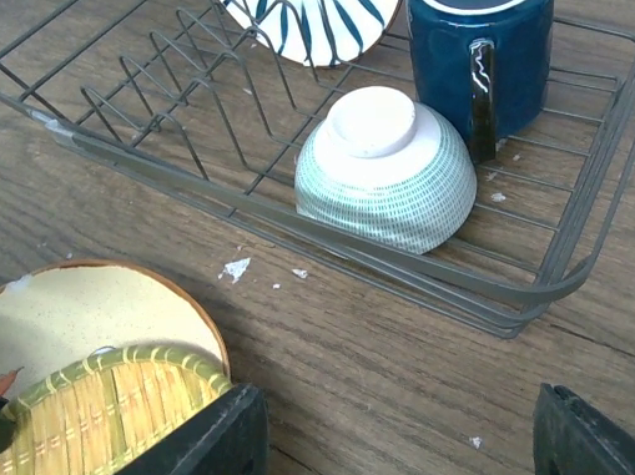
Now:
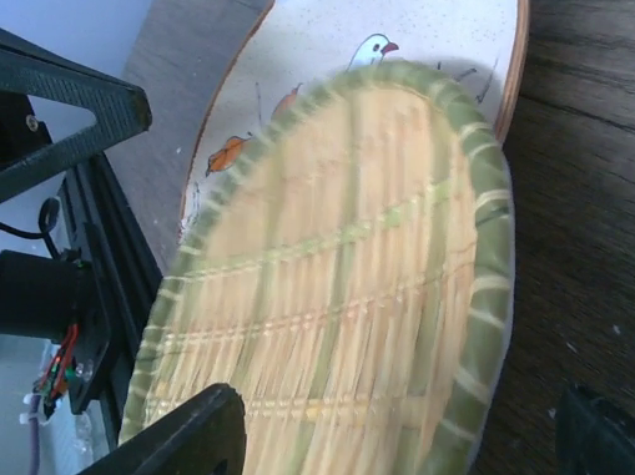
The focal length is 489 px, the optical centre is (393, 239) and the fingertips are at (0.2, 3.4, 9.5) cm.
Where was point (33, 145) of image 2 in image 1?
out of view
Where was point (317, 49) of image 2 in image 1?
[46, 340]
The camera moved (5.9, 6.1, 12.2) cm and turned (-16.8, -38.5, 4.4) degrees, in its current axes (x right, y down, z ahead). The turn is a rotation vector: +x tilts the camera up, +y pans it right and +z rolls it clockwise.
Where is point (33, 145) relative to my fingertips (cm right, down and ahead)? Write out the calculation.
Same point in image 1: out of view, so can't triangulate
Depth ≈ 20.2 cm
Right of the camera ≈ -15.1 cm
Down from the camera ≈ -3.9 cm
Offset = (right, down, depth) - fingertips = (-15.1, -3.9, 20.2) - (0.2, 3.4, 9.5) = (-15.3, -7.3, 10.7) cm
Between the fingers? no
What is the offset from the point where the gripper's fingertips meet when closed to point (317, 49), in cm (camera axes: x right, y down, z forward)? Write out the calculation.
Same point in image 1: (46, 340)
Lens distortion: small
Without the rotation = (46, 340) rotated by (16.8, 38.5, -4.4) degrees = (425, 195)
Parallax in y = 195 - 49 = 146 px
Pixels from centre = 195 - 239 = -44 px
Depth = (focal length × move down - pixels from centre × move ahead) / parallax = (489 × 6.1 - (-44) × 12.2) / 146 = (2982.9 - (-536.8)) / 146 = 3519.7 / 146 = 24.1 cm
Right of the camera = (x - centre x) × depth / focal length = (317 - 393) × 24.1 / 489 = -3.7 cm
Down from the camera = (y - centre y) × depth / focal length = (49 - 239) × 24.1 / 489 = -9.4 cm
Offset = (right, down, depth) - fingertips = (-3.7, -9.4, 24.1) - (0.2, 3.4, 9.5) = (-3.9, -12.8, 14.6) cm
Between the fingers? no
